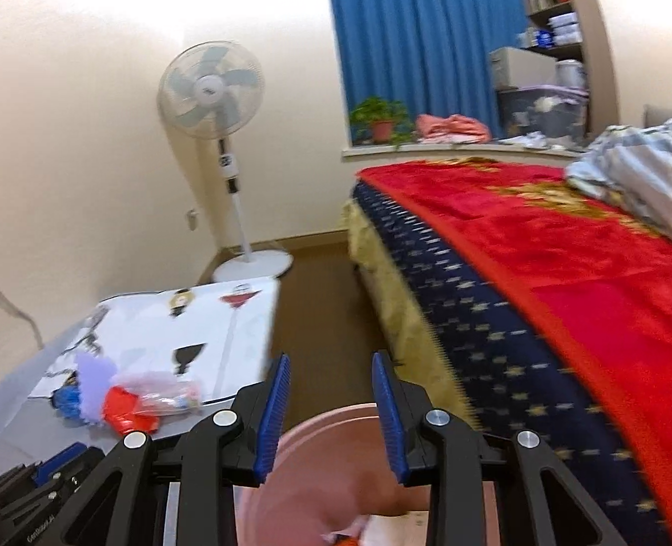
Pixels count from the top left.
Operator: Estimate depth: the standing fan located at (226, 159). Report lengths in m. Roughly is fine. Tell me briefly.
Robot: Approximately 1.24 meters.
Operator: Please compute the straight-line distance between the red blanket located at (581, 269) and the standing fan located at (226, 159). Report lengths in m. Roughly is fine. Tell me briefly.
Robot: Estimated: 1.34 meters.
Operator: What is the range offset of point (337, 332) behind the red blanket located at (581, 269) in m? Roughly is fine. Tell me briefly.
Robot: Something like 0.81 meters.
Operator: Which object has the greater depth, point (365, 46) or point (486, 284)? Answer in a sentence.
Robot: Point (365, 46) is further.
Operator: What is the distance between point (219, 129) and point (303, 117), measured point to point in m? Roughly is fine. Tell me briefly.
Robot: Roughly 0.44 meters in a straight line.
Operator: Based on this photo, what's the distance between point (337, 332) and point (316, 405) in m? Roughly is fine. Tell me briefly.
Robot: Around 0.32 meters.
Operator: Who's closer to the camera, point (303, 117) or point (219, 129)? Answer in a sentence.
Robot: I'd say point (219, 129).
